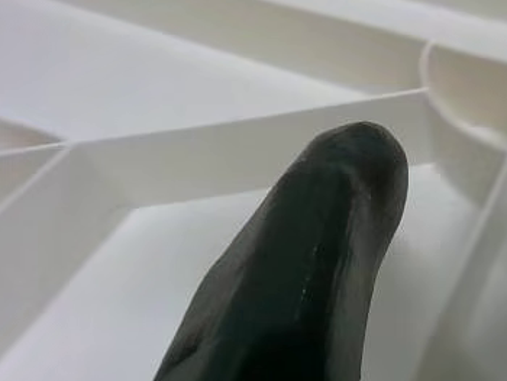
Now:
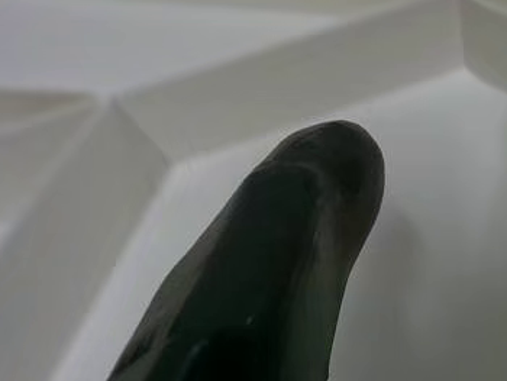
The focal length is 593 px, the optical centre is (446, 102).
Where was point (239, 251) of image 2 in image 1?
on the gripper
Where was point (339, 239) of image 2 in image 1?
on the gripper
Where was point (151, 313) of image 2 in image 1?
on the gripper
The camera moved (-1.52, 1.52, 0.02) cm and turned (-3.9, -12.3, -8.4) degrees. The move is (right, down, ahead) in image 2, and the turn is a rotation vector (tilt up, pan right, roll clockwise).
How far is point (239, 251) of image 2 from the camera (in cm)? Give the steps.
Same point in image 1: it moves with the camera, so can't triangulate
Estimated depth ~ 6.3 cm
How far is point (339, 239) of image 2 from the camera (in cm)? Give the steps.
Same point in image 1: it moves with the camera, so can't triangulate
Estimated depth ~ 7.6 cm
